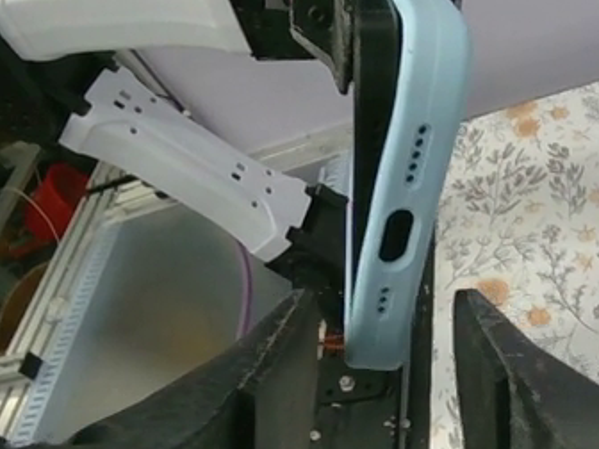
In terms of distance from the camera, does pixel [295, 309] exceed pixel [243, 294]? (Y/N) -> N.
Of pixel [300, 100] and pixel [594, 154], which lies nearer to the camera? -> It looks like pixel [594, 154] is nearer.
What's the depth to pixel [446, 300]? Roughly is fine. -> The depth is 66 centimetres.
